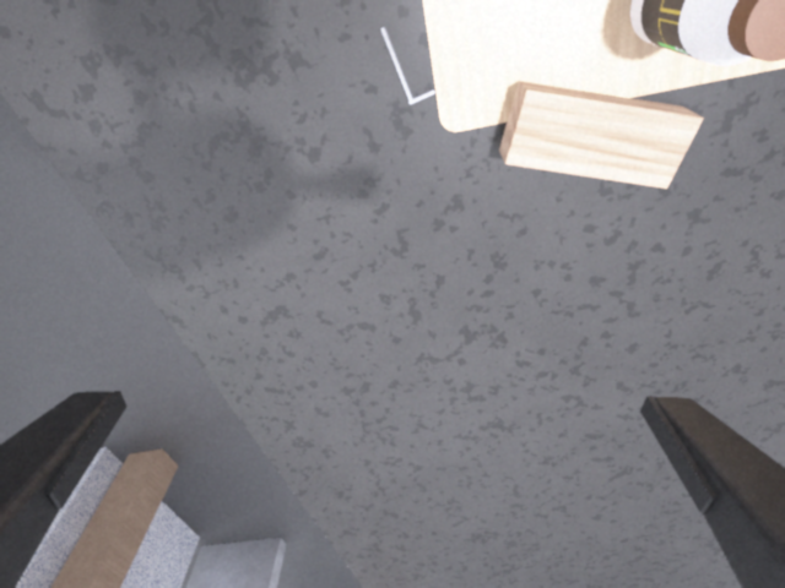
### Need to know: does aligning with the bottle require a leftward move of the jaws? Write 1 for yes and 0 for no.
0

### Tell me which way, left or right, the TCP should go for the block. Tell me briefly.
From what I can see, right.

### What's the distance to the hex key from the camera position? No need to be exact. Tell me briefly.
28cm or so.

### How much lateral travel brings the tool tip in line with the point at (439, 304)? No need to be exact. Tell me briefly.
Looks like 4cm right.

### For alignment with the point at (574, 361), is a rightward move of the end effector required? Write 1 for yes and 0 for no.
1

